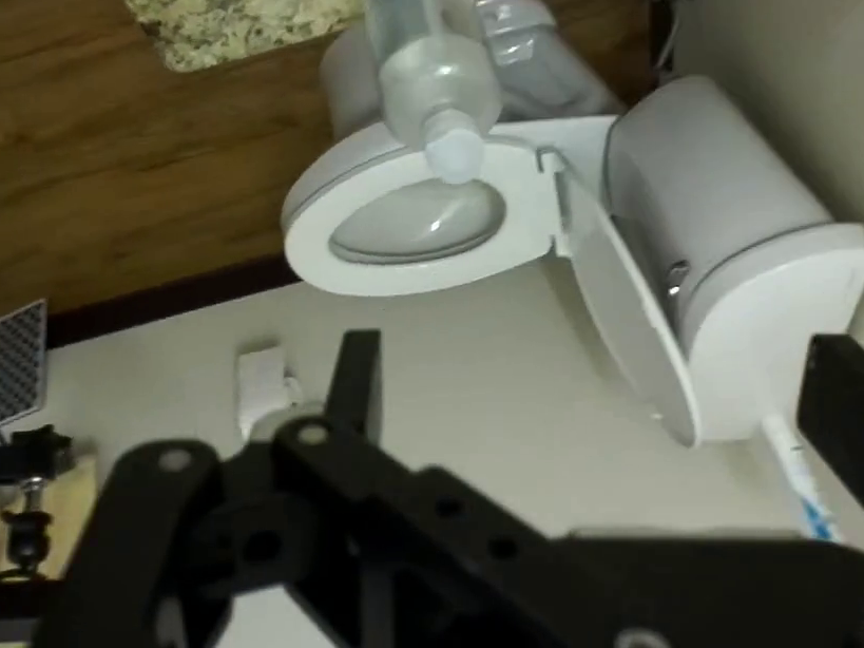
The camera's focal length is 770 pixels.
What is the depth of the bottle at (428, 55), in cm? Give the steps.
True span ≈ 5.1 cm
Edge pixels: (378, 65), (485, 45)
Span in the image = √((485 − 378)² + (65 − 45)²) = 109 px
Depth = focal length × true span ÷ span in the image = 770 × 5.1 ÷ 109 = 36.0 cm
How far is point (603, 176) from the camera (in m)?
1.252
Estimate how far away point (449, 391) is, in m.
1.561
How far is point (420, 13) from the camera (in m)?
0.361
